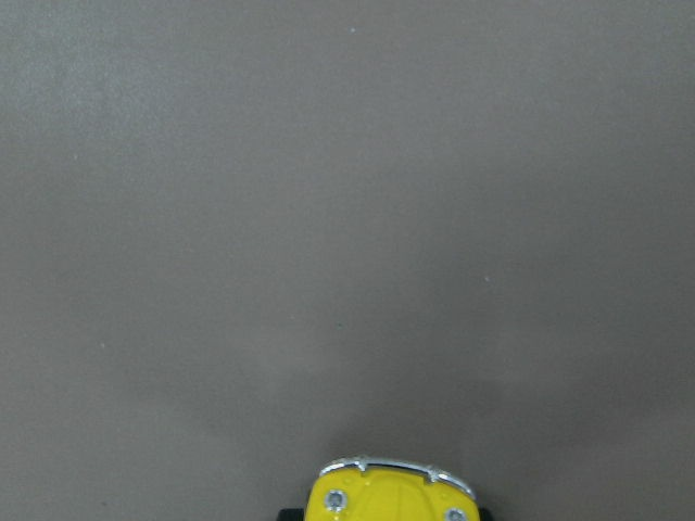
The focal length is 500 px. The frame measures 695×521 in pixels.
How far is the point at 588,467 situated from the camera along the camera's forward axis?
16.2 centimetres

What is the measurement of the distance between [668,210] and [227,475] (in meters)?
0.171

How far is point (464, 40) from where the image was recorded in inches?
6.88

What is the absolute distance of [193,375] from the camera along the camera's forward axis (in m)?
0.169

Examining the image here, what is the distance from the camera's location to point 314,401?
0.167 metres

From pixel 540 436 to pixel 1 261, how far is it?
19.2cm

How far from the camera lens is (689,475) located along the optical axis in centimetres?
16.1

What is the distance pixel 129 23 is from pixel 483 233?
14.5 cm

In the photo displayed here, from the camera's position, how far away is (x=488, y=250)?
0.169 meters

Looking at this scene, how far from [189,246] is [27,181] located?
0.063m

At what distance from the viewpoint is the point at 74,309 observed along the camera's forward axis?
172 millimetres

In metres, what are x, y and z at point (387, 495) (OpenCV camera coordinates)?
(0.011, 0.063, 0.137)

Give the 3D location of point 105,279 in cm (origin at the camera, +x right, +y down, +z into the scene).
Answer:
(-8.3, 0.6, 17.3)

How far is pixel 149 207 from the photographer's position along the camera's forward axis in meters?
0.174

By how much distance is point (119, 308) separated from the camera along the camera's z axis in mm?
172

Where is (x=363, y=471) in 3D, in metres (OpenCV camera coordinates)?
(0.004, 0.059, 0.143)

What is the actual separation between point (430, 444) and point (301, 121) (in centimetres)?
11.7
